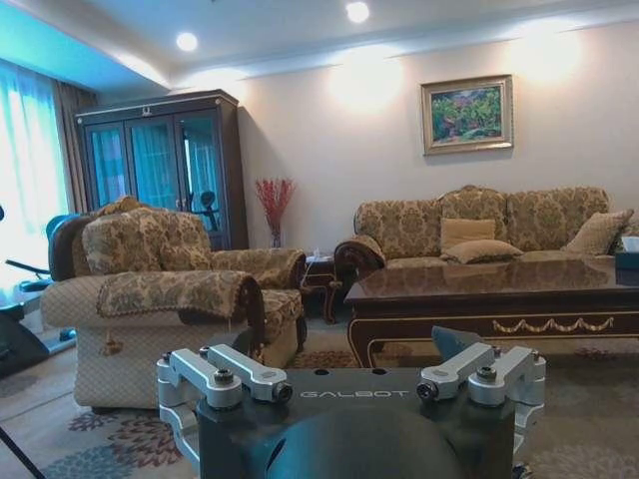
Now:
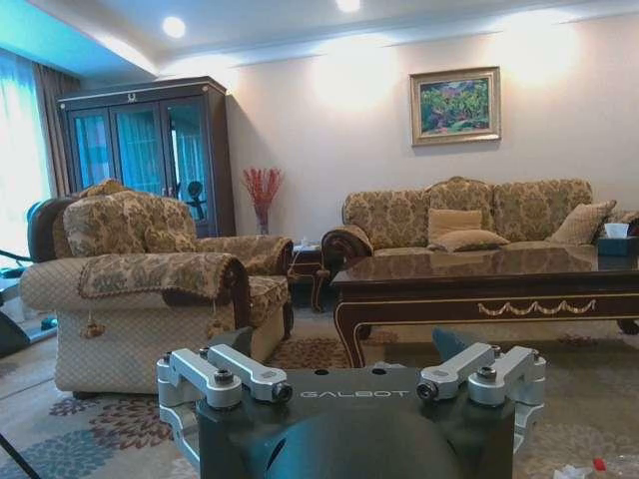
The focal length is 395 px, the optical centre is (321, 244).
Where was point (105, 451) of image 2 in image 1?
[123, 469]
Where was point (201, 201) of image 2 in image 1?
[213, 210]
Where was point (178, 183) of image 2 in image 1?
[191, 193]
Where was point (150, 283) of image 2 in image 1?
[166, 303]
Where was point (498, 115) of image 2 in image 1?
[511, 123]
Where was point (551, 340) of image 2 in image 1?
[568, 354]
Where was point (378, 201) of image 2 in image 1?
[391, 210]
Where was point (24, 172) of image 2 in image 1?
[43, 185]
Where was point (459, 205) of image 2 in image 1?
[472, 214]
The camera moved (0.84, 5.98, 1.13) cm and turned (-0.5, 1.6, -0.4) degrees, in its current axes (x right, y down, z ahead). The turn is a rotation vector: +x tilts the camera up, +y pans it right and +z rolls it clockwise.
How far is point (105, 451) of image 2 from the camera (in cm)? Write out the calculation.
Same point in image 1: (123, 469)
Lens distortion: small
Corrected for the turn = (123, 469) rotated by (0.5, -1.6, 0.4) degrees = (108, 466)
Disparity in y = 466 − 451 = 15 px
Pixels from centre = 466 − 244 = 222 px
Depth = (focal length × move down − pixels from centre × move ahead) ÷ disparity = (395 × 5.98 − 222 × 1.13) ÷ 15 = (2362.1 − 250.86) ÷ 15 = 2111.24 ÷ 15 = 140.7 cm
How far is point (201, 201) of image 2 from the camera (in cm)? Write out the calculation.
Same point in image 1: (213, 210)
Lens distortion: small
Corrected for the turn = (213, 210) rotated by (0.5, -1.6, 0.4) degrees = (201, 205)
Disparity in y = 205 − 201 = 4 px, too small to triangulate
Estimated depth ≈ 370.0 cm
